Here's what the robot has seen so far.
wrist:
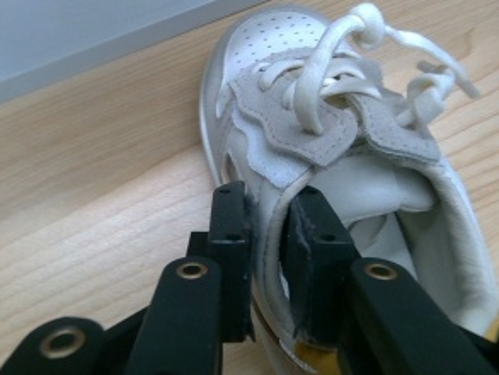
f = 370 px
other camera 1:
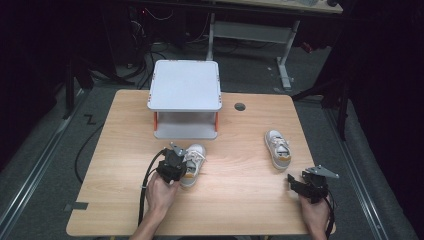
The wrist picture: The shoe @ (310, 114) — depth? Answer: 8.0 cm
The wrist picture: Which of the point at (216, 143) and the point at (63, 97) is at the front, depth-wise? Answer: the point at (216, 143)
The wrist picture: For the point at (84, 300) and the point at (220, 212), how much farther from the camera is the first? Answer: 6.0 cm
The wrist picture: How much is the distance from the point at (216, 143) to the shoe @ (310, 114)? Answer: 5.4 cm
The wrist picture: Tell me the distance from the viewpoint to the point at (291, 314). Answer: 8.3 cm
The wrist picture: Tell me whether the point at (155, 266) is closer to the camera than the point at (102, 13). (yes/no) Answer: yes
